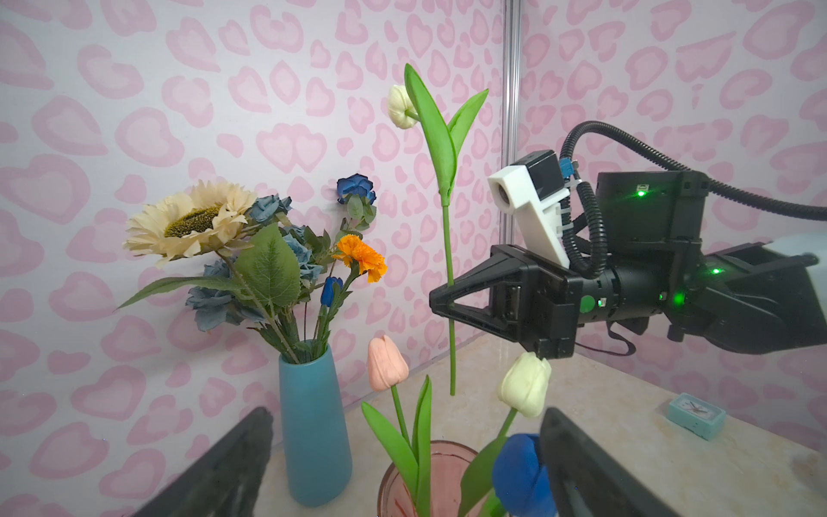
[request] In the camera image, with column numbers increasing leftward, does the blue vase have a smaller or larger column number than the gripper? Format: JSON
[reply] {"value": "larger"}
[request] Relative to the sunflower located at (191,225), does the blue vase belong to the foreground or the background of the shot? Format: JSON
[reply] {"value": "the background"}
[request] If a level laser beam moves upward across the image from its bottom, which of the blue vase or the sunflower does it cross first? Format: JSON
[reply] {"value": "the blue vase"}
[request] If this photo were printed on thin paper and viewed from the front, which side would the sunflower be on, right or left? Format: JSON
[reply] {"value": "left"}
